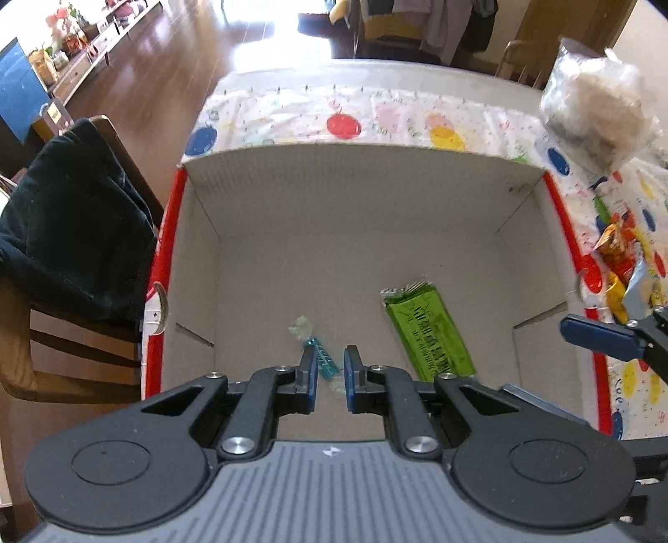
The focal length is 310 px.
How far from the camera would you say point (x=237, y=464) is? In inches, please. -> The depth is 2.1 inches.
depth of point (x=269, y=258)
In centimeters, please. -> Estimated at 27.3 centimeters.
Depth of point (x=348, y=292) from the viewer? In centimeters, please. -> 26.6 centimeters.
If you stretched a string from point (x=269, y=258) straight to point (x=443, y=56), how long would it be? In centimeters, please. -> Around 186.3 centimeters.
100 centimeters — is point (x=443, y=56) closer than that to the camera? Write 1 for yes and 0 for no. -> 0
